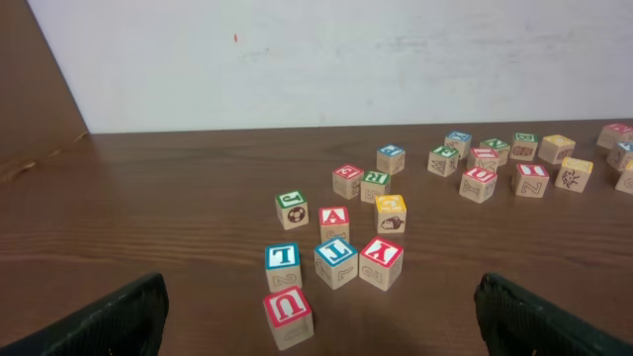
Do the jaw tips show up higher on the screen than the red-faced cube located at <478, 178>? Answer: no
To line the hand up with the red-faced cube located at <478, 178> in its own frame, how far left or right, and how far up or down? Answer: right: 18.9 cm, down: 9.5 cm
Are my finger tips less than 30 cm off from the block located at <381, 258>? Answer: yes
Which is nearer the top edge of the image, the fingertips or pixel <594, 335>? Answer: the fingertips
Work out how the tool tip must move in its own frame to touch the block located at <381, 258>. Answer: right: 5.5 cm, down: 11.5 cm, forward: 15.1 cm
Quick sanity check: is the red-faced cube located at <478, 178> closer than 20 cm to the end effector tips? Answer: no
